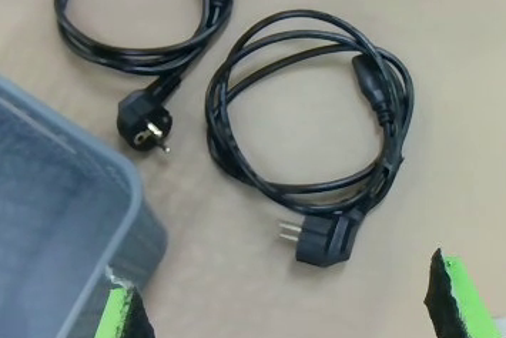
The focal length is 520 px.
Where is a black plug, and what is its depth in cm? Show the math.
Location: (322, 240)
Opposite edges: (321, 215), (327, 266)
Apparent size = √((327 − 321)² + (266 − 215)²) = 51 px
Actual size ≈ 3.4 cm
Depth = focal length × actual size ÷ apparent size = 520 × 3.4 ÷ 51 = 34.7 cm
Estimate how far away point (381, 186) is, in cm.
36.7
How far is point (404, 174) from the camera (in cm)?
38.6
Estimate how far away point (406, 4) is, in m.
0.433
